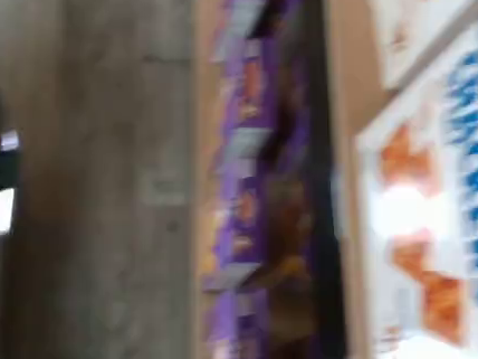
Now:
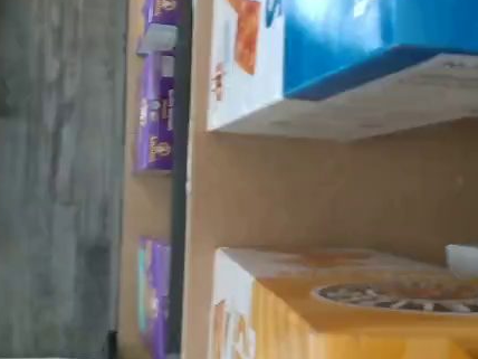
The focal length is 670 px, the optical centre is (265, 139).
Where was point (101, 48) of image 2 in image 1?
[164, 288]
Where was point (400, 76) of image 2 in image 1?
out of view
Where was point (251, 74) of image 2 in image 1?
[459, 345]
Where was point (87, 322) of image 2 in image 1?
out of view
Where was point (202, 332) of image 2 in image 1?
out of view
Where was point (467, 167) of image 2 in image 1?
out of view
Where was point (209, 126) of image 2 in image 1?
out of view
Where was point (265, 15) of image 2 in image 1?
[475, 293]
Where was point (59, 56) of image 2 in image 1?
[124, 300]
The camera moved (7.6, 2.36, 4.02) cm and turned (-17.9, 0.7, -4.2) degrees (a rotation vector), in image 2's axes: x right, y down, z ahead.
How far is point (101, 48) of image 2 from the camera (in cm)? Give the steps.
Same point in image 1: (164, 288)
Lens distortion: small
Corrected for the turn = (164, 288) rotated by (17.9, -0.7, 4.2) degrees = (155, 68)
Shift in x = 155 - 101 = 54 px
Pixels from centre = 155 - 265 = -110 px
Depth = (focal length × move right - pixels from centre × move ahead) / shift = (670 × 7.6 - (-110) × 4.02) / 54 = (5092 - (-442.2)) / 54 = 5534.2 / 54 = 102.5 cm
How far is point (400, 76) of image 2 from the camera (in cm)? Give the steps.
Same point in image 1: out of view, so can't triangulate
Estimated depth ≈ 15.8 cm
